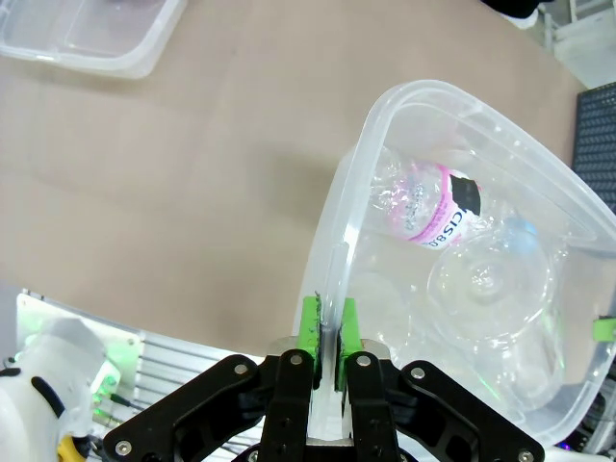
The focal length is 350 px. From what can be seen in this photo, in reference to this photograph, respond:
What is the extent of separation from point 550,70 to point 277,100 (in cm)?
48.4

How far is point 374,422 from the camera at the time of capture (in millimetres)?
79

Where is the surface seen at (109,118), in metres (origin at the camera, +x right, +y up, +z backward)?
(-0.215, 0.135, -0.338)

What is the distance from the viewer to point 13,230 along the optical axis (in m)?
0.309

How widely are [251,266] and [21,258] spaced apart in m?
0.280

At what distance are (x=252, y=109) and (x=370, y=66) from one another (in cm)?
15.2

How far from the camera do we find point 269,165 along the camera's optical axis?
38.8 cm

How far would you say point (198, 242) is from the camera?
376 millimetres

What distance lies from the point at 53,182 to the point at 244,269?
0.248 meters

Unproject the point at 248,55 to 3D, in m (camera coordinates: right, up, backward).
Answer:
(-0.059, 0.211, -0.362)

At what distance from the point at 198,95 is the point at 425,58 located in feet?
0.946

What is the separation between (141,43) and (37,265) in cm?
28.3

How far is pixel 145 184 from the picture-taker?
1.169 feet

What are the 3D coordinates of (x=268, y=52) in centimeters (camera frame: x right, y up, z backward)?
(-3.7, 21.6, -36.5)

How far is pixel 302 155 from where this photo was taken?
39.5 centimetres

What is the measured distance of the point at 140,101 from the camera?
344 millimetres

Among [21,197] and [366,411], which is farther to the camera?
[21,197]

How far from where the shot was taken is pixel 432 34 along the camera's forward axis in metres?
0.393

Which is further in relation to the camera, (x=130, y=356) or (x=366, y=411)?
(x=130, y=356)

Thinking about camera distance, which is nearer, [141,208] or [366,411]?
[366,411]

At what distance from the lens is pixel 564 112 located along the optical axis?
18.00 inches
